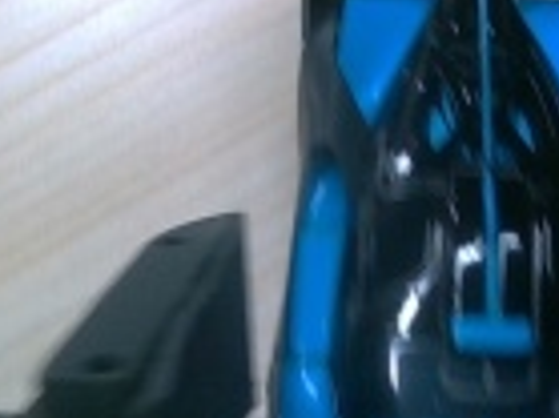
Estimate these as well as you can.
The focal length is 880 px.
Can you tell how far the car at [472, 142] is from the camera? Approx. 0.143 m
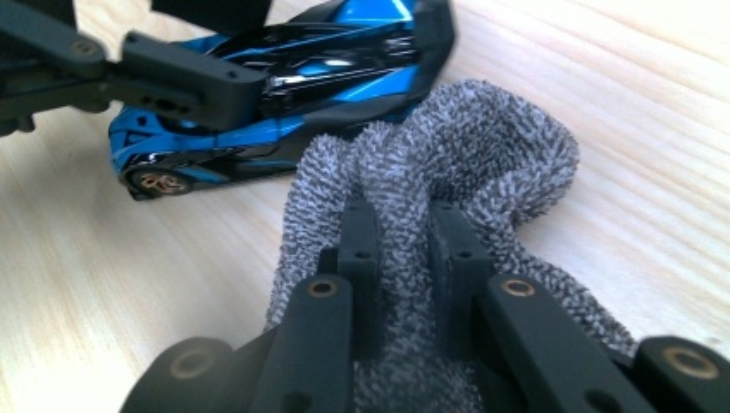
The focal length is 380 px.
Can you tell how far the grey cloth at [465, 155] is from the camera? Approx. 0.089 m
